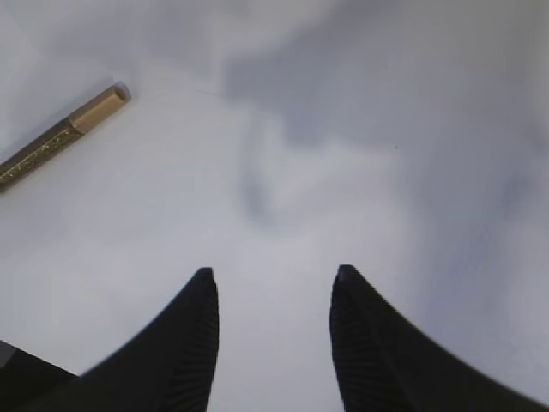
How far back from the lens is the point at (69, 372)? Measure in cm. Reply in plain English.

Approximately 28.7 cm.

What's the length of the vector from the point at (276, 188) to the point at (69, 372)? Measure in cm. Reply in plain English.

About 19.1 cm, straight-line.

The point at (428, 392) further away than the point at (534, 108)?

Nope

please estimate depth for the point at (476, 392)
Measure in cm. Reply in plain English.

Approximately 6.3 cm.

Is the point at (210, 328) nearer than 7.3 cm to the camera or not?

Nope

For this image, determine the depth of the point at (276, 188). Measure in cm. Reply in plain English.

The camera is 24.8 cm from the point at (276, 188).

